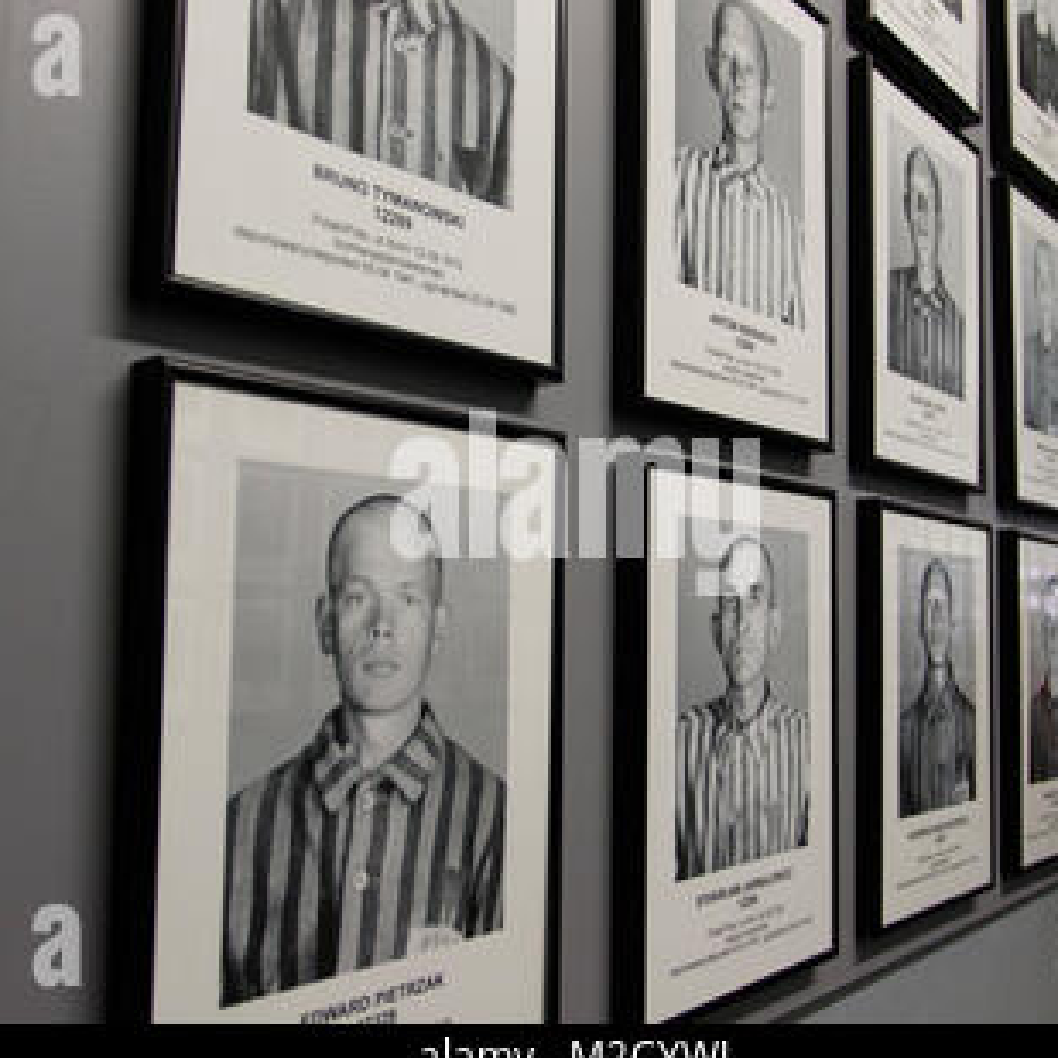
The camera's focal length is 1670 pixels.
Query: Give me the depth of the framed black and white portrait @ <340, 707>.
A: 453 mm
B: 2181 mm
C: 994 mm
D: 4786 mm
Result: C
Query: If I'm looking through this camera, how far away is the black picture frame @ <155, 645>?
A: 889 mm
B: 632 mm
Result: A
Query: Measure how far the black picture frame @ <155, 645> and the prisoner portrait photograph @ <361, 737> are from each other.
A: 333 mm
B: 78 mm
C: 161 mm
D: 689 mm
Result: C
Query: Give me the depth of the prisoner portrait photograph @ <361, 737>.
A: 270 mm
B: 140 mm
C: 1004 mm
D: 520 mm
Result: C
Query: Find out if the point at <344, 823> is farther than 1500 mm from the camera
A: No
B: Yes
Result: A
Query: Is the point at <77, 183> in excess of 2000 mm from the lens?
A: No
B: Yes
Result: A
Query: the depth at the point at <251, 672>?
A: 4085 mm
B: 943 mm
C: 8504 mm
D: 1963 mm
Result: B
